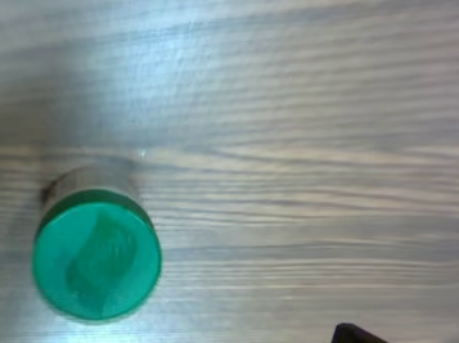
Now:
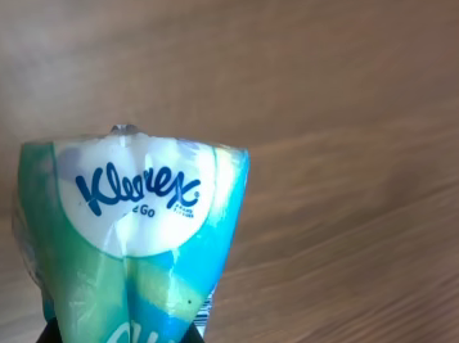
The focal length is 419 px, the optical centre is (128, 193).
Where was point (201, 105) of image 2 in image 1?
[407, 92]
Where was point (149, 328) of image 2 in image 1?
moved
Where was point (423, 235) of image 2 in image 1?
out of view
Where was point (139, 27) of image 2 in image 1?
[372, 4]
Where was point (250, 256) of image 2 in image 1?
[407, 249]
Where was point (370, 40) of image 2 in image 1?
out of view
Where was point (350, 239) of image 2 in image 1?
out of view
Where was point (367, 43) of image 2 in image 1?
out of view
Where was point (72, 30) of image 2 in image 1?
out of view
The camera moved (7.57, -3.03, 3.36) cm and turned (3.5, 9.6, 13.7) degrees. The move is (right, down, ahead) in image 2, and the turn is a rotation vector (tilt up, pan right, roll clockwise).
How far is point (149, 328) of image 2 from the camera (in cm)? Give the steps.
In image 1: it moved, so can't triangulate
Depth by eye ≈ 7.2 cm
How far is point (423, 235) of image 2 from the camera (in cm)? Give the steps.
In image 1: out of view, so can't triangulate
Depth by eye ≈ 37.9 cm
